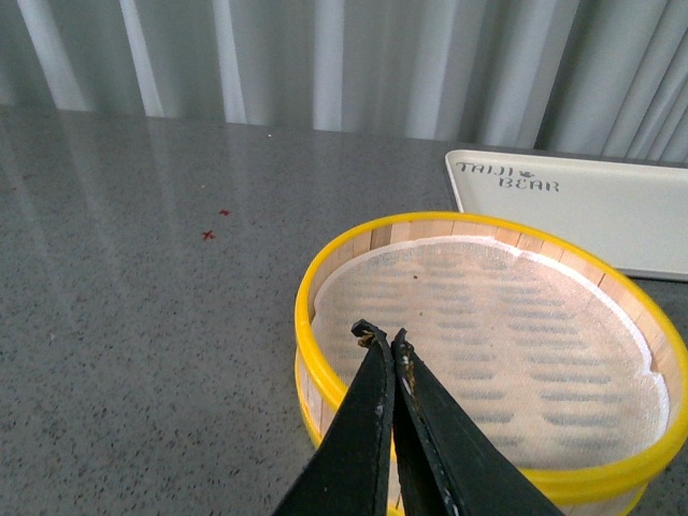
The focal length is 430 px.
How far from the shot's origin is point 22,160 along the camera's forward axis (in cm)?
55.4

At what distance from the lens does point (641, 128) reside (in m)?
0.649

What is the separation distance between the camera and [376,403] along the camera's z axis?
7.6 centimetres

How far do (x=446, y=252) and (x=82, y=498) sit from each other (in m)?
0.286

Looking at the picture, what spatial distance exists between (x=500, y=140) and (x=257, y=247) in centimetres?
47.4

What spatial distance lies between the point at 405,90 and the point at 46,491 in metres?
0.649

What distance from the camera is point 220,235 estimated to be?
424 millimetres

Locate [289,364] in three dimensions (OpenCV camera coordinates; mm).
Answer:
(-37, 68, 293)

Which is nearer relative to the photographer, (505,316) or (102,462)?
(102,462)

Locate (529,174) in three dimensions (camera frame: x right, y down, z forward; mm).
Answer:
(263, -127, 604)

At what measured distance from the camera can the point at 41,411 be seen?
253 mm

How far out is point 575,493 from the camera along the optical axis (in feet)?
0.548

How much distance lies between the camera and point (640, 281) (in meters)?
0.396

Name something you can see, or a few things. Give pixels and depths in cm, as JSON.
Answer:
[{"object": "white liner", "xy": [516, 344], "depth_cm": 28.1}]

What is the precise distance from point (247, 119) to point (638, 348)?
61.9 centimetres

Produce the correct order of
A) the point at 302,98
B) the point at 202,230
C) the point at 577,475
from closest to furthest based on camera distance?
1. the point at 577,475
2. the point at 202,230
3. the point at 302,98

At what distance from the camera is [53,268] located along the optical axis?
1.211ft
